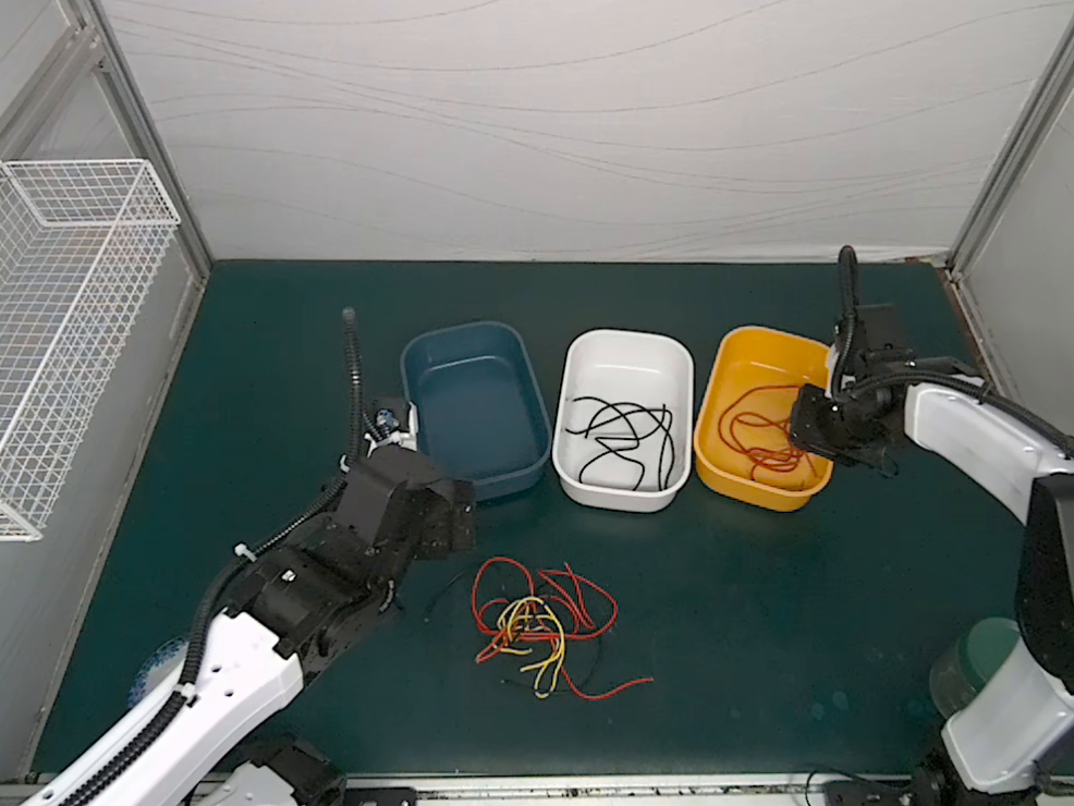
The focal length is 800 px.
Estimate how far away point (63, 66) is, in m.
0.88
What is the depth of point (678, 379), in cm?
106.1
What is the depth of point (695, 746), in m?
0.79
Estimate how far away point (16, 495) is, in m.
0.57
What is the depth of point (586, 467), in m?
0.99
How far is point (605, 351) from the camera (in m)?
1.06
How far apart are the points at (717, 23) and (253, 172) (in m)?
0.67
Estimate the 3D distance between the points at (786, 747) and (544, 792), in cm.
24.8
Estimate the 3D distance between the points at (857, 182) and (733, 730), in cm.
76.5
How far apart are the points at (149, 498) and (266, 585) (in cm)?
54.4
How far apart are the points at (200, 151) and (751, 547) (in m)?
0.90
